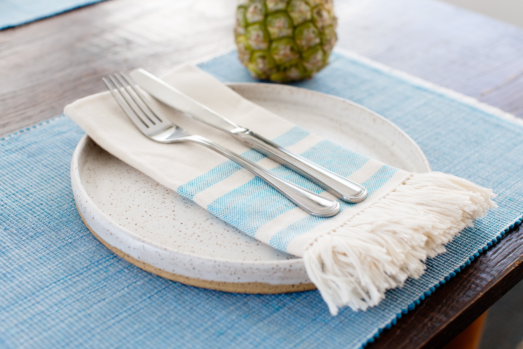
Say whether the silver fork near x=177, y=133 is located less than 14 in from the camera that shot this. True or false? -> False
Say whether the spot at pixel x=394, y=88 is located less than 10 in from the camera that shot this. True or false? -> False
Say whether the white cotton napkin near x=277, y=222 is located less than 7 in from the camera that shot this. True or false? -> False
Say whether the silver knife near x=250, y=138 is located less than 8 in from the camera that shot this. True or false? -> False
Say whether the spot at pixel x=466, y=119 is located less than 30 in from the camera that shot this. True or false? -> True
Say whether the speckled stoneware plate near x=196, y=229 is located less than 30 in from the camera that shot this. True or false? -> True
